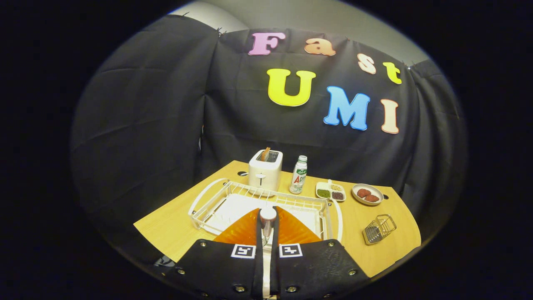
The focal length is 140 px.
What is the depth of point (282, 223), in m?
0.106
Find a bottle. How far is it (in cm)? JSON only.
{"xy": [298, 175], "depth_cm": 53.7}
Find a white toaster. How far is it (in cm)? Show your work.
Position in the image: (265, 171)
Opposite edges: (248, 166), (281, 170)
Size in the image = √((281 − 248)² + (170 − 166)²) = 33 px
Actual size ≈ 12.1 cm
Depth = focal length × actual size ÷ size in the image = 140 × 12.1 ÷ 33 = 51.3 cm
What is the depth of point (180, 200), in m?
0.429
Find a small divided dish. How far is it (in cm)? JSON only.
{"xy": [330, 192], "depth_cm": 57.7}
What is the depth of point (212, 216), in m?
0.384
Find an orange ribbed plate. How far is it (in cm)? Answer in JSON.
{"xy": [243, 232], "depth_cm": 9.0}
